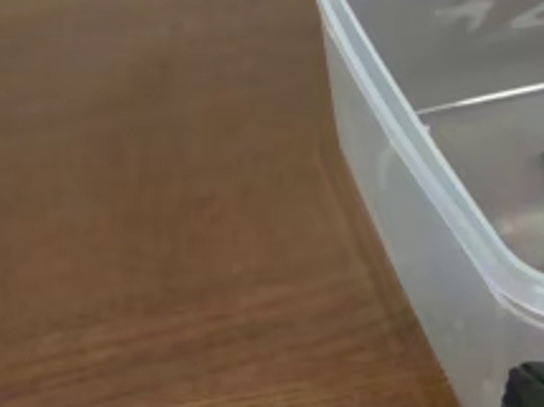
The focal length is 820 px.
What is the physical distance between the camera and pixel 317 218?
1.083ft

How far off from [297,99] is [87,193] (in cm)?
10.6

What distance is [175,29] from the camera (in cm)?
43.4

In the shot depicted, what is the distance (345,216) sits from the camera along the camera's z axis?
0.33m

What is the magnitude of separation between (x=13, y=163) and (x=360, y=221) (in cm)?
15.8

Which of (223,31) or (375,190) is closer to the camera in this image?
(375,190)

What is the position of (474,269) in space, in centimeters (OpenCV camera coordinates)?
(4.4, 1.4, 19.9)

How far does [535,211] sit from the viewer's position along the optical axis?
1.068 ft

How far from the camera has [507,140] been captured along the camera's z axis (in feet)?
1.16

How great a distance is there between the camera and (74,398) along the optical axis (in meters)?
0.28

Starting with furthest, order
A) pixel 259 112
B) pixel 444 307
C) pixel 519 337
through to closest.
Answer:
pixel 259 112
pixel 444 307
pixel 519 337

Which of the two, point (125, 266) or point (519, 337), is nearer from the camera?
point (519, 337)

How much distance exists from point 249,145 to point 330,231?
0.198 feet

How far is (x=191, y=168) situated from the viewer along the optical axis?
1.169 ft

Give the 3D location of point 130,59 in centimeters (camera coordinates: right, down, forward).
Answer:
(-7.4, -7.5, 41.9)

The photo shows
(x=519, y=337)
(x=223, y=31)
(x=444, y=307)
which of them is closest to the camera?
(x=519, y=337)

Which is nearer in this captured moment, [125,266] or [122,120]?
[125,266]

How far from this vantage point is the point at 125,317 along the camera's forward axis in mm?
302

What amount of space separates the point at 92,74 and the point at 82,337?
163 mm

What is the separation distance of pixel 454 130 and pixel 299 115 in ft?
0.21

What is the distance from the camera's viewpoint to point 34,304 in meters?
0.31

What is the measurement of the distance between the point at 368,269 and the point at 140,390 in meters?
0.09

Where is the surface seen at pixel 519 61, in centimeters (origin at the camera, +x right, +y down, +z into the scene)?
(10.0, -5.9, 36.0)
